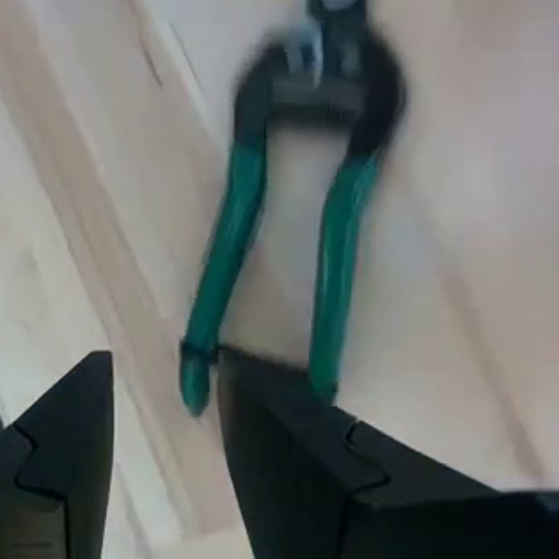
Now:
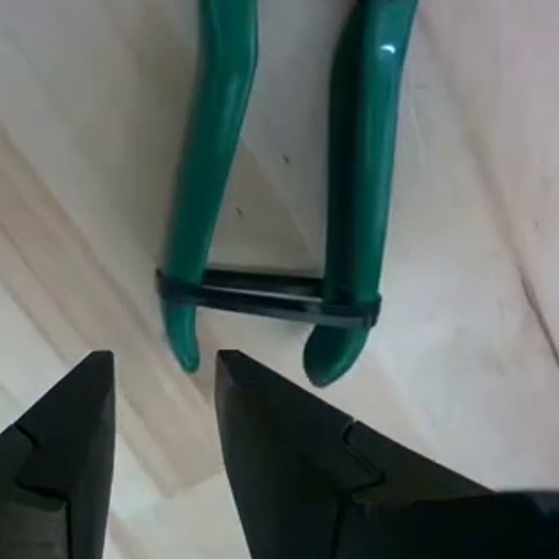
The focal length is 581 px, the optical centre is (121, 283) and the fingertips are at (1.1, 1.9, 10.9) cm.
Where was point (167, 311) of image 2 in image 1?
[182, 370]
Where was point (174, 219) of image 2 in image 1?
[201, 301]
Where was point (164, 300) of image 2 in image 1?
[182, 358]
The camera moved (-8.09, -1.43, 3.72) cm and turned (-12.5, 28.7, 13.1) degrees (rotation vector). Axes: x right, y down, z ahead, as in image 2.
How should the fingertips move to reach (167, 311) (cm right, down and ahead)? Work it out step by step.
In image 1: (182, 370)
Lens distortion: small
Without the rotation = (182, 370) rotated by (12.5, -28.7, -13.1) degrees = (-115, 261)
Disparity in x = -115 - 167 = -282 px
Pixels from centre = -115 - 121 = -236 px
Depth = (focal length * move right - pixels from centre * move ahead) / disparity = (581 * (-8.09) - (-236) * 3.72) / (-282) = (-4700.29 - (-877.92)) / (-282) = -3822.37 / (-282) = 13.6 cm
Right of the camera = (x - centre x) * depth / focal length = (167 - 121) * 13.6 / 581 = 1.1 cm
Down from the camera = (y - centre y) * depth / focal length = (311 - 283) * 13.6 / 581 = 0.7 cm
From the fingertips = (right, down, depth) - fingertips = (1.1, 0.7, 13.6) - (1.1, 1.9, 10.9) = (0.0, -1.2, 2.7) cm
Between the fingers? no
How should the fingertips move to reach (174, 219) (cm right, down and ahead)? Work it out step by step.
In image 1: (201, 301)
Lens distortion: small
Without the rotation = (201, 301) rotated by (12.5, -28.7, -13.1) degrees = (-114, 184)
Disparity in x = -114 - 174 = -288 px
Pixels from centre = -114 - 121 = -235 px
Depth = (focal length * move right - pixels from centre * move ahead) / disparity = (581 * (-8.09) - (-235) * 3.72) / (-288) = (-4700.29 - (-874.2)) / (-288) = -3826.09 / (-288) = 13.3 cm
Right of the camera = (x - centre x) * depth / focal length = (174 - 121) * 13.3 / 581 = 1.2 cm
Down from the camera = (y - centre y) * depth / focal length = (219 - 283) * 13.3 / 581 = -1.5 cm
From the fingertips = (right, down, depth) - fingertips = (1.2, -1.5, 13.3) - (1.1, 1.9, 10.9) = (0.1, -3.4, 2.4) cm
Between the fingers? no
